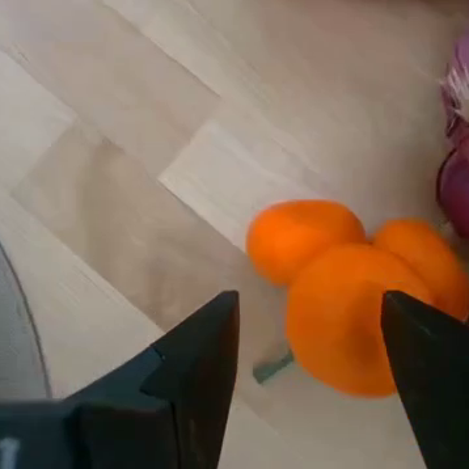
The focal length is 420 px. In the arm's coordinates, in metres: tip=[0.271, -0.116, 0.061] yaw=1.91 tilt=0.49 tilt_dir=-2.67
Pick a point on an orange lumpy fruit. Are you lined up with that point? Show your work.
Orange lumpy fruit: at (358, 295)
Where the gripper would land: (321, 303)
Error right in the image ≈ 0.011 m
Error up in the image ≈ 0.001 m
Image right, in the arm's axes = (cos(yaw), sin(yaw)) = (cos(1.91), sin(1.91)) = (-0.333, 0.943)
Image up, in the arm's axes = (-sin(yaw), cos(yaw)) = (-0.943, -0.333)
Move = error right · image right + error up · image up = 0.011 · (-0.333, 0.943) + 0.001 · (-0.943, -0.333) = (-0.005, 0.010) m
New position = tip + move = (0.271, -0.116) + (-0.005, 0.010) = (0.266, -0.106) m
Distance to move = √((-0.005)² + 0.010²) = 0.011 m
Lined up (within 0.02 m)? 0.011 < 0.02, so yes
